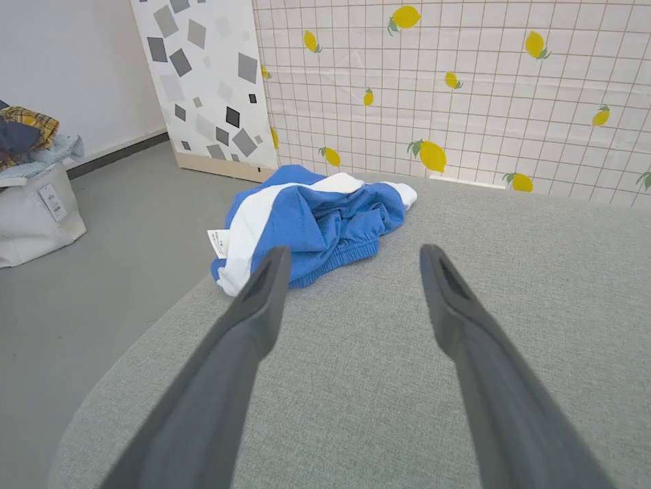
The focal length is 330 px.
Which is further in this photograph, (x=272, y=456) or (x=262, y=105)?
(x=262, y=105)

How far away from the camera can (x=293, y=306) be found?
1.015 ft

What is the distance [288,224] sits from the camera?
29.7 centimetres

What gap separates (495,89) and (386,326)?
0.804 metres

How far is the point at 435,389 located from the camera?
0.756 feet

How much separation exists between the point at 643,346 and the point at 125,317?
974 millimetres

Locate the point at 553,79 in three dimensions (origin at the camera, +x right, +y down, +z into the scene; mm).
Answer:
(544, -395, 742)

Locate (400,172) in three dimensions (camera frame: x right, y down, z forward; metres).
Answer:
(0.242, -0.237, 1.060)

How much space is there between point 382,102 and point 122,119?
1.394m

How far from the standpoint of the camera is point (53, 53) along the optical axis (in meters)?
1.337

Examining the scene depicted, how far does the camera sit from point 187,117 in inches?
52.50

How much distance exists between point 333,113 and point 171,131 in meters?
0.780

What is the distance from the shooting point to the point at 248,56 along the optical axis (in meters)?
1.062

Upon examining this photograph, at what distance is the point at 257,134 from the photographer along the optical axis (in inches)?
48.38

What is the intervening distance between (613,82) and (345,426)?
3.070 feet

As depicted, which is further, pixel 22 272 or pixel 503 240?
pixel 22 272

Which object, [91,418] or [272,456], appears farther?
[91,418]

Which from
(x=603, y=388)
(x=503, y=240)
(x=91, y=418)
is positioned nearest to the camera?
(x=603, y=388)

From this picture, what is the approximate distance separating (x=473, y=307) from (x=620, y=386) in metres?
0.216

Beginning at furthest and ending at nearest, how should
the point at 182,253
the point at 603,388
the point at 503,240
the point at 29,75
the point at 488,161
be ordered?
1. the point at 29,75
2. the point at 182,253
3. the point at 488,161
4. the point at 503,240
5. the point at 603,388

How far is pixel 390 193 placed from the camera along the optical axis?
0.381 metres

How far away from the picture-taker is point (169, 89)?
129.2 cm

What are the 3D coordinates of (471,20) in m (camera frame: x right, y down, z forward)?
(0.351, -0.542, 0.753)
